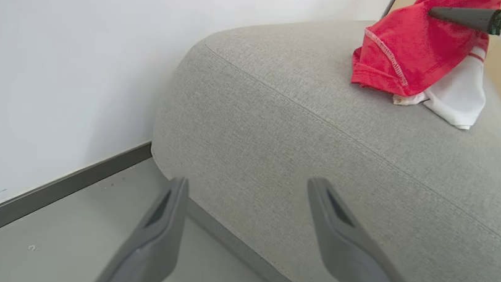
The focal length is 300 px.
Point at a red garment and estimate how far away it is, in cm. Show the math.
Pixel: (416, 47)
Edge pixels: (408, 5), (451, 70)
Size in pixels = √((451 - 408)² + (70 - 5)²) = 78 px
True size ≈ 9.4 cm
Depth = focal length · true size / size in pixels = 300 · 9.4 / 78 = 36.2 cm
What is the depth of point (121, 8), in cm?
40.0
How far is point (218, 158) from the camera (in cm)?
40.0
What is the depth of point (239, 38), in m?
0.415
